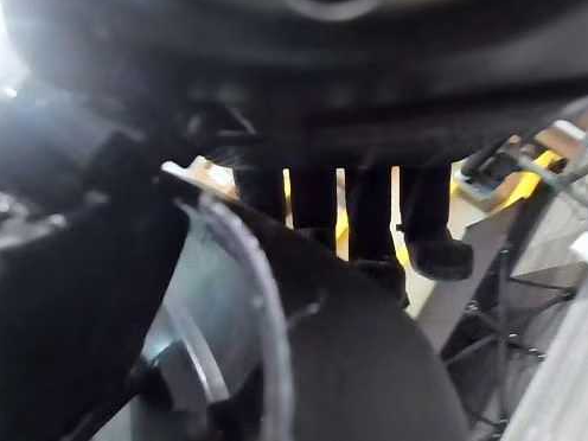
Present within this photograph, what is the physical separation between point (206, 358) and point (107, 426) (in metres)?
0.033

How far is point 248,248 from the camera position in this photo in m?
0.064

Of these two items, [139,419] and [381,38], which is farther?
[139,419]

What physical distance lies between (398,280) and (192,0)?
10.3 centimetres

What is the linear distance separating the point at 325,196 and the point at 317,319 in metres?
0.070

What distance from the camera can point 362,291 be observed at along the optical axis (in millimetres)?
70

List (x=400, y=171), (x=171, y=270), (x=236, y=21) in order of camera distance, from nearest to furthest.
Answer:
(x=236, y=21) < (x=171, y=270) < (x=400, y=171)

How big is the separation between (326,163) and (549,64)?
0.144 feet

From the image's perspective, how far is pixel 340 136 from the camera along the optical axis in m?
0.067

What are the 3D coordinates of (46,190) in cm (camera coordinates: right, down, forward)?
(-3.6, -0.4, 5.4)

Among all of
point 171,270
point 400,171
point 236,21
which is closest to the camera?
point 236,21

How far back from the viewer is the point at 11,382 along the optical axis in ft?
0.171

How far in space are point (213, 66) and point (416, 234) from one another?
9.6cm

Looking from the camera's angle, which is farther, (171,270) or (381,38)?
(171,270)

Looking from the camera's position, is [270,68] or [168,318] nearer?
[270,68]

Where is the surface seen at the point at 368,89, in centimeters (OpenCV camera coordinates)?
(1.1, -1.9, 5.4)

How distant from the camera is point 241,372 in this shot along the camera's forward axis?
3.22 inches

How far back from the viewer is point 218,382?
0.276 feet

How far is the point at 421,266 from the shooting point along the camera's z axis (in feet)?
0.402

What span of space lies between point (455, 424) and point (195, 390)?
0.058m

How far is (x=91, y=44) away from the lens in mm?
53

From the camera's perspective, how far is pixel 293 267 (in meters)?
0.065

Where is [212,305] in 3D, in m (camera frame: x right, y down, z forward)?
(-0.019, 0.021, 0.085)
